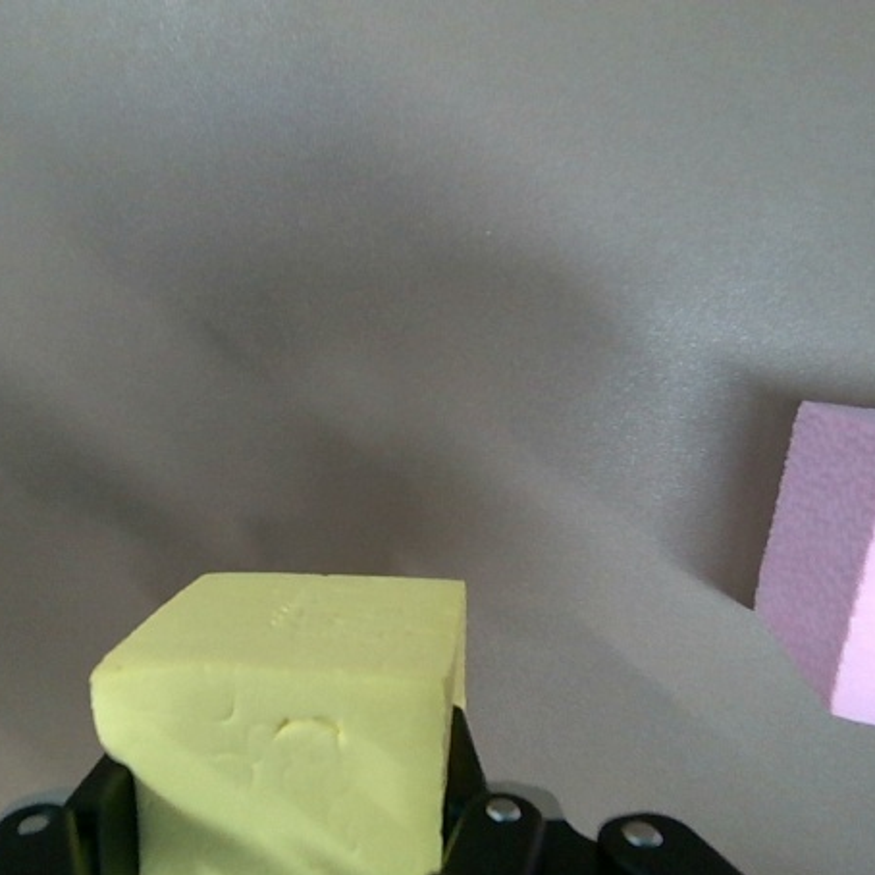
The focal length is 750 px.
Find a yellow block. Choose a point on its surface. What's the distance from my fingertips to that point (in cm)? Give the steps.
Where the fingertips would meet: pixel (298, 737), depth ≈ 16.4 cm
Yellow block: pixel (272, 708), depth ≈ 11.7 cm
Ahead = object depth - fingertip depth = 11.7 - 16.4 = -4.7 cm
Right of the fingertips ≈ -0.1 cm
Down from the fingertips ≈ -2.2 cm
Distance = √(ahead² + right² + down²) = √((-4.7)² + (-0.1)² + (-2.2)²) = 5.2 cm
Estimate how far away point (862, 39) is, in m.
0.174
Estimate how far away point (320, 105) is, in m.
0.207
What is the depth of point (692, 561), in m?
0.205
